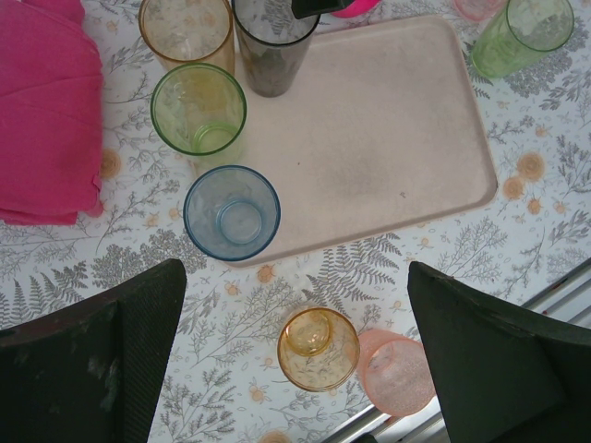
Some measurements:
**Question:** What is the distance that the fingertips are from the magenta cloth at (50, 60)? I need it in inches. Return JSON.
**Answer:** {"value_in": 15.5}

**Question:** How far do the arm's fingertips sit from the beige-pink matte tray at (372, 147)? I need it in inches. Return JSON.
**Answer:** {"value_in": 14.1}

